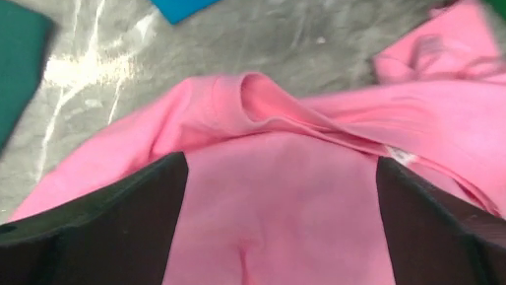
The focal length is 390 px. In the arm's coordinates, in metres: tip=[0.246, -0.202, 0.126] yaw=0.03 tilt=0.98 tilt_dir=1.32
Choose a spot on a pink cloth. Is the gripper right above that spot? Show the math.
Pink cloth: pixel (279, 263)
Where the gripper would land: (231, 153)
Error right in the image ≈ 0.031 m
Error up in the image ≈ -0.068 m
Image right, in the arm's axes = (cos(yaw), sin(yaw)) = (cos(0.03), sin(0.03)) = (1.000, 0.030)
Image up, in the arm's axes = (-sin(yaw), cos(yaw)) = (-0.030, 1.000)
Move = error right × image right + error up × image up = 0.031 × (1.000, 0.030) + (-0.068) × (-0.030, 1.000) = (0.033, -0.067) m
Goal = tip + move = (0.246, -0.202) + (0.033, -0.067) = (0.279, -0.269) m
Length of the move = √(0.033² + (-0.067)²) = 0.075 m
Lined up (within 0.02 m)? 0.075 ≥ 0.02, so no
